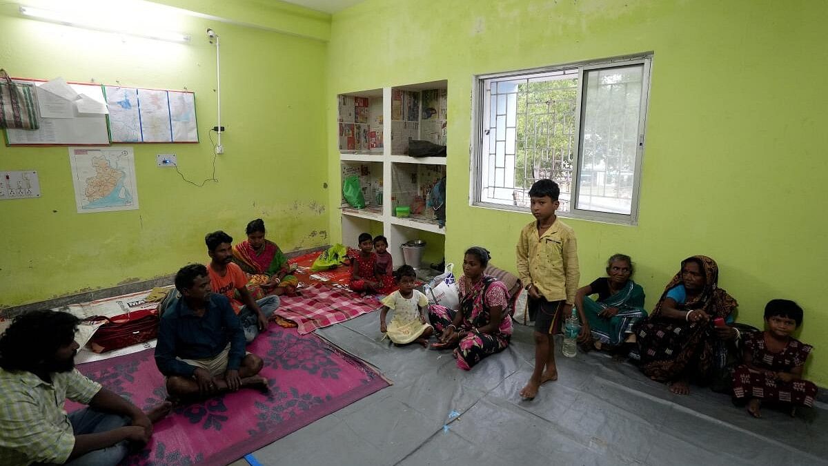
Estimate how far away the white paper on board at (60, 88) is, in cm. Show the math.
Edges: (41, 84), (76, 99)
True size ≈ 33.5 cm
Size in pixels = √((76 - 41)² + (99 - 84)²) = 38 px
Focal length ≈ 440 px
Depth = focal length · true size / size in pixels = 440 · 33.5 / 38 = 387.9 cm
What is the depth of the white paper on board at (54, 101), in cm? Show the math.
Edges: (37, 103), (73, 104)
True size ≈ 31.3 cm
Size in pixels = √((73 - 37)² + (104 - 103)²) = 36 px
Depth = focal length · true size / size in pixels = 440 · 31.3 / 36 = 382.6 cm
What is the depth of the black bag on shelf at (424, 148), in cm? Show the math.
Edges: (407, 148), (446, 149)
True size ≈ 41.8 cm
Size in pixels = √((446 - 407)² + (149 - 148)²) = 39 px
Depth = focal length · true size / size in pixels = 440 · 41.8 / 39 = 471.6 cm
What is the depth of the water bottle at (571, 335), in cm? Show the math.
Edges: (574, 306), (568, 357)
True size ≈ 37.6 cm
Size in pixels = √((574 - 568)² + (357 - 306)²) = 51 px
Depth = focal length · true size / size in pixels = 440 · 37.6 / 51 = 324.4 cm
